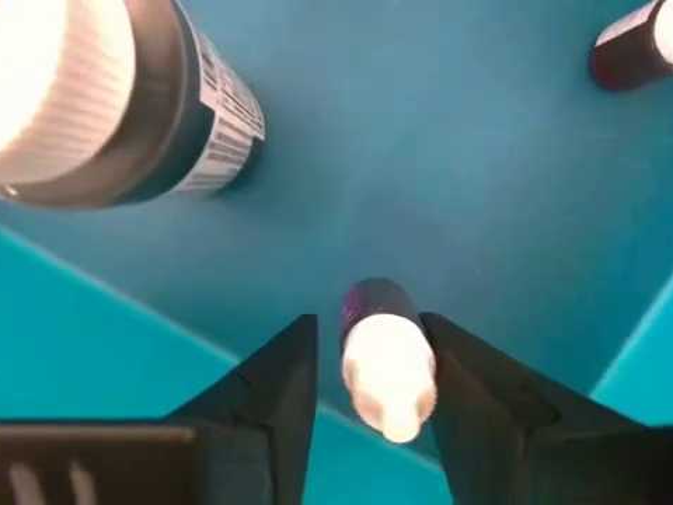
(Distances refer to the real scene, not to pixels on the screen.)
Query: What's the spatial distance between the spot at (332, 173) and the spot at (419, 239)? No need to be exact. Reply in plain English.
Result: distance from the spot at (332, 173) to the spot at (419, 239) is roughly 34 mm
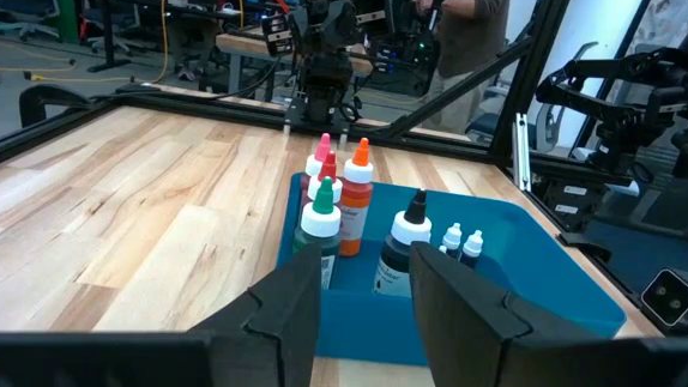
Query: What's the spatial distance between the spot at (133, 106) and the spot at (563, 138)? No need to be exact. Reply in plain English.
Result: distance from the spot at (133, 106) to the spot at (563, 138) is roughly 2669 mm
